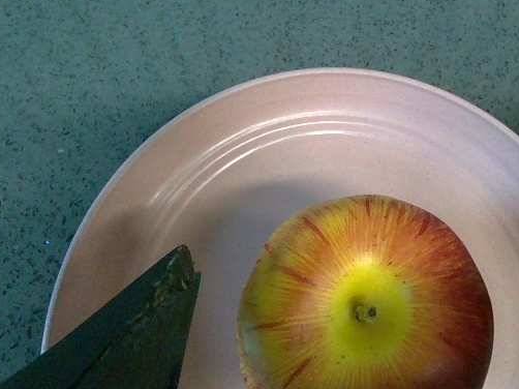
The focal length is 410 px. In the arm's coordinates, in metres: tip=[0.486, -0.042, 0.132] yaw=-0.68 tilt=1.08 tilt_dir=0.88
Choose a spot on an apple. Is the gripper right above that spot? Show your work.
Apple: at (364, 308)
Going straight down, the gripper lands at: (355, 257)
Error right in the picture ≈ 0.002 m
Error up in the picture ≈ -0.012 m
Picture right, in the arm's axes = (cos(yaw), sin(yaw)) = (cos(-0.68), sin(-0.68)) = (0.778, -0.629)
Picture up, in the arm's axes = (-sin(yaw), cos(yaw)) = (0.629, 0.778)
Move = error right × picture right + error up × picture up = 0.002 × (0.778, -0.629) + (-0.012) × (0.629, 0.778) = (-0.006, -0.011) m
Goal = tip + move = (0.486, -0.042) + (-0.006, -0.011) = (0.480, -0.053) m
Length of the move = √((-0.006)² + (-0.011)²) = 0.013 m
Lined up (within 0.02 m)? 0.013 < 0.02, so yes
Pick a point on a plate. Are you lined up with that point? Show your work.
Plate: at (333, 132)
Going straight down, the gripper lands at: (355, 257)
Error right in the picture ≈ -0.001 m
Error up in the picture ≈ 0.079 m
Picture right, in the arm's axes = (cos(yaw), sin(yaw)) = (cos(-0.68), sin(-0.68)) = (0.778, -0.629)
Picture up, in the arm's axes = (-sin(yaw), cos(yaw)) = (0.629, 0.778)
Move = error right × picture right + error up × picture up = -0.001 × (0.778, -0.629) + 0.079 × (0.629, 0.778) = (0.049, 0.062) m
Goal = tip + move = (0.486, -0.042) + (0.049, 0.062) = (0.535, 0.020) m
Length of the move = √(0.049² + 0.062²) = 0.079 m
Lined up (within 0.02 m)? 0.079 ≥ 0.02, so no
